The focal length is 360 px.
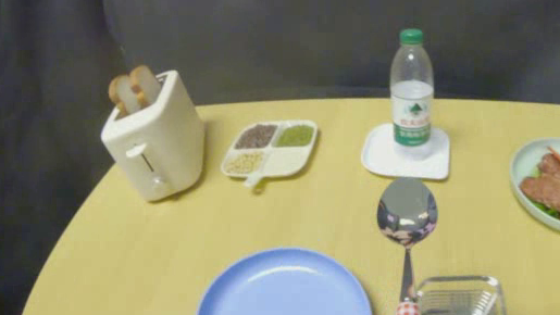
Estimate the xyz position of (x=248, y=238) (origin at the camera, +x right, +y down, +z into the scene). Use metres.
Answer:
(-0.049, 0.126, 0.492)

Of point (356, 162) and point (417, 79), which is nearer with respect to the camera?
point (417, 79)

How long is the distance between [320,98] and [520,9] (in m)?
0.498

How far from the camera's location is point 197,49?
0.868 meters

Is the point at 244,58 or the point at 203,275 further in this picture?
the point at 244,58

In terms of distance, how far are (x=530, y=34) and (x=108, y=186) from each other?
94.5cm

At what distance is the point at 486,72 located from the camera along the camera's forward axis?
0.630m

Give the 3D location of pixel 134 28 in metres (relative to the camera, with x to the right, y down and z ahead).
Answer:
(-0.447, -0.408, 0.887)

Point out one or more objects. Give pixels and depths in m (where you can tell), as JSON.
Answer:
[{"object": "wire cutlery holder", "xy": [463, 313]}, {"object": "divided snack dish", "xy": [271, 150], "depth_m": 0.619}, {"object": "water bottle", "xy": [412, 89]}, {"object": "toaster", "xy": [156, 137], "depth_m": 0.542}, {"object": "spoon", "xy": [407, 235], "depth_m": 0.177}]

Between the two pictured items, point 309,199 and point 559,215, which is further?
point 309,199

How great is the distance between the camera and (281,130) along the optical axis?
2.177ft

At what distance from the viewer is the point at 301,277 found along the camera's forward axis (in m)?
0.400

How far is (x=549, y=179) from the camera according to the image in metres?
0.373

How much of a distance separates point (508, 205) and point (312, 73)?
552 mm

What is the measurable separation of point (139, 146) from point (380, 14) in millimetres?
520

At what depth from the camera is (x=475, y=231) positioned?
384mm

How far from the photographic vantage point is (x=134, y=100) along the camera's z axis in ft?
1.931

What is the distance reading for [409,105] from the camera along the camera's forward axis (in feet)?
1.515
